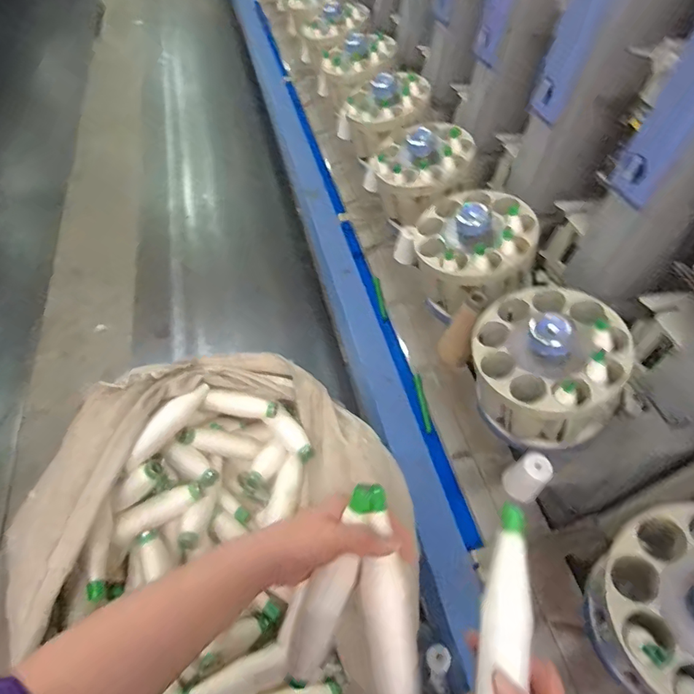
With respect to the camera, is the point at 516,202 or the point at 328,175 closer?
the point at 516,202

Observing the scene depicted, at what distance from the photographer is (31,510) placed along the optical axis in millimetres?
595

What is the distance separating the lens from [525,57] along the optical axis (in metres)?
1.200

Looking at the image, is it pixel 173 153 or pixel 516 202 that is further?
pixel 173 153

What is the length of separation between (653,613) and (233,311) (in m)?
1.781

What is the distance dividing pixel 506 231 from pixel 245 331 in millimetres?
1379

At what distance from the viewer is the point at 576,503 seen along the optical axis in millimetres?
1128

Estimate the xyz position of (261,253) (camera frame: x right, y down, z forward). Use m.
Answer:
(-0.374, -0.406, 2.071)

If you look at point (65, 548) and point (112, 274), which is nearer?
point (65, 548)

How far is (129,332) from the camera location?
66.52 inches

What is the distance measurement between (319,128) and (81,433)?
6.845 ft

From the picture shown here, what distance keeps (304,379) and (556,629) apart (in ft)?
2.927

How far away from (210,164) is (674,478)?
2250 mm

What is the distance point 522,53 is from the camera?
1.201 meters

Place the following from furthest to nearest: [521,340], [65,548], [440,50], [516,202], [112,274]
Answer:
[112,274], [440,50], [516,202], [521,340], [65,548]

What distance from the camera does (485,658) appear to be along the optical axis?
36.6 cm

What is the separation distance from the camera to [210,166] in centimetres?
233.5

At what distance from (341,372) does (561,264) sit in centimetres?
92.9

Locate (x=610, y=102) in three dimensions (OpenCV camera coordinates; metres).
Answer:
(0.571, -0.529, 1.027)

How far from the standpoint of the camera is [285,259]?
211.8 cm

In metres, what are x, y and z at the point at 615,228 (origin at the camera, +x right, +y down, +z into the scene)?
(0.515, -0.226, 0.909)

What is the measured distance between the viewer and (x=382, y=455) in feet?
2.224

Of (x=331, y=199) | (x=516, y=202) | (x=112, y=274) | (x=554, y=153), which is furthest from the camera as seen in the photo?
(x=331, y=199)
